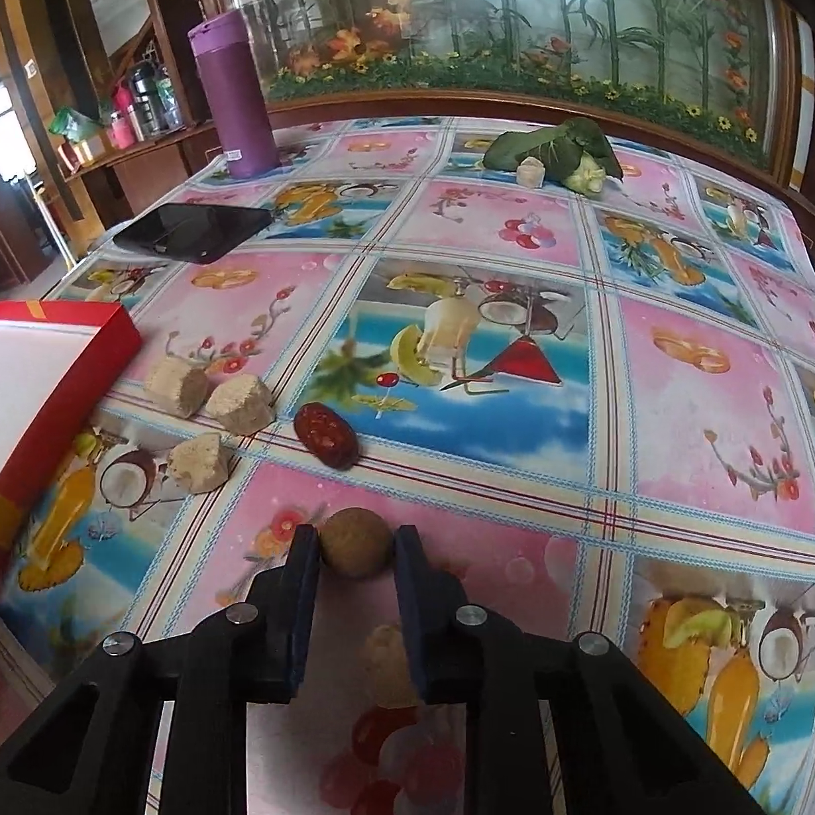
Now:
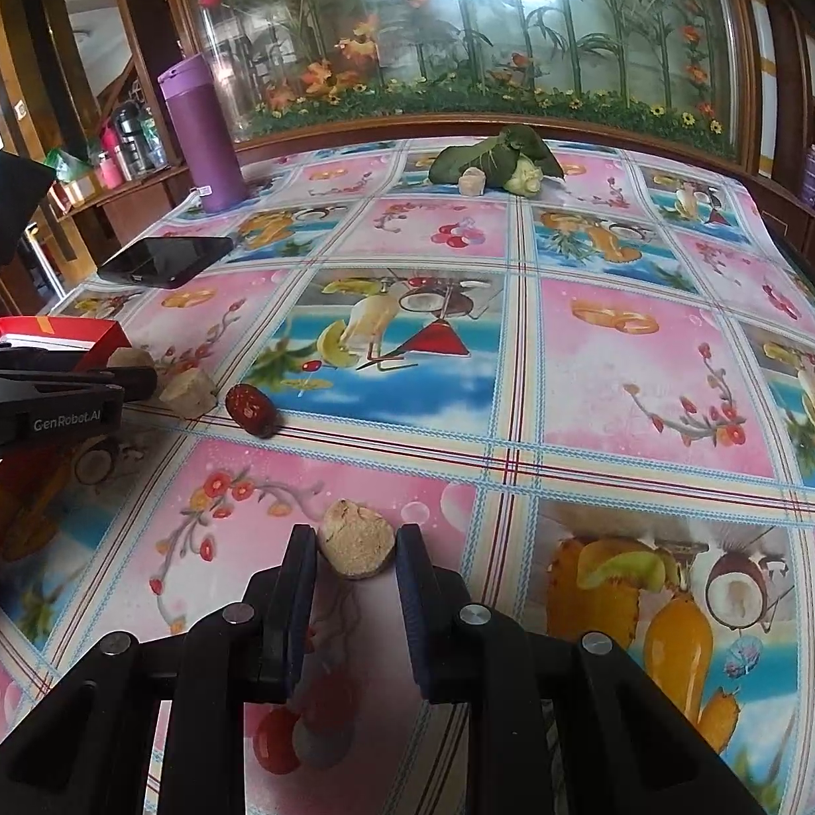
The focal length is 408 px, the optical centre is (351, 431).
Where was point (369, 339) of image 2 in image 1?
[451, 353]
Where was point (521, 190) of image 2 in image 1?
[581, 188]
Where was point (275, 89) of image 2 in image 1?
[300, 54]
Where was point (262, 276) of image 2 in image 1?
[311, 260]
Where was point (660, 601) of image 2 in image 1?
[725, 658]
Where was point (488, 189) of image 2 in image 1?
[546, 182]
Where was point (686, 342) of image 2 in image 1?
[753, 384]
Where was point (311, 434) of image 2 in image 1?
[397, 469]
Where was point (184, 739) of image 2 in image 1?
on the gripper
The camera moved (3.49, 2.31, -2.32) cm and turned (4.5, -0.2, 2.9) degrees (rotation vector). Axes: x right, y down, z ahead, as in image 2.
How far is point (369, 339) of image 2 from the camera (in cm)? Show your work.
Match in image 1: (451, 353)
Lens distortion: small
Corrected for the turn = (451, 353) rotated by (-4.5, 0.2, -2.9) degrees = (448, 381)
Shift in x = 448 - 369 = 79 px
Pixels from centre = 448 - 351 = 97 px
Depth = (focal length · move right - pixels from centre · move ahead) / shift = (408 · 3.49 - 97 · (-2.32)) / 79 = (1423.92 - (-225.04)) / 79 = 1648.96 / 79 = 20.9 cm
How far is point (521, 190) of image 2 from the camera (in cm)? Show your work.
Match in image 1: (581, 188)
Lens distortion: too large to triangulate
Depth ≈ 31.0 cm
